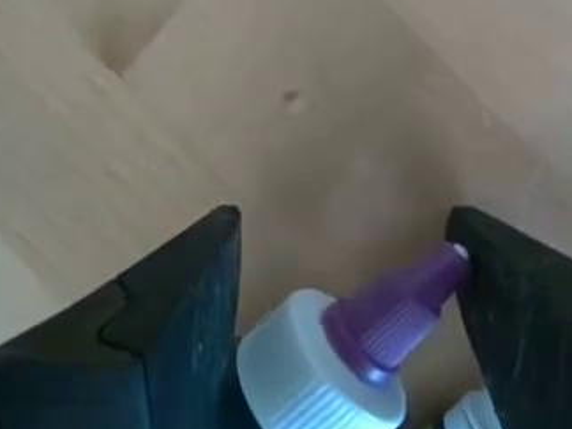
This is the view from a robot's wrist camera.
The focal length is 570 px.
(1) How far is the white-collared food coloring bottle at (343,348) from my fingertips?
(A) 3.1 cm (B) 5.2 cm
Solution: A
